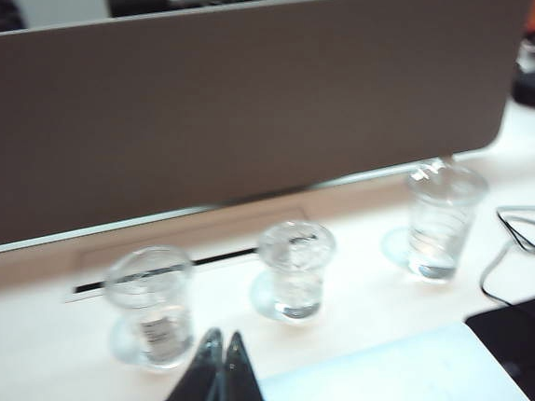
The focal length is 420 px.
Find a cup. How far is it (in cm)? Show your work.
Position in the image: (145, 283)
Edge pixels: (147, 247), (149, 367)
Size in the image = √((149 − 147)² + (367 − 247)²) = 120 px
Physical size ≈ 14.3 cm
Distance = focal length × physical size / size in the image = 420 × 14.3 / 120 = 50.0 cm
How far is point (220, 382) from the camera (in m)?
0.095
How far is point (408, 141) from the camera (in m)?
0.778
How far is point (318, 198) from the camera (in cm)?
77.8
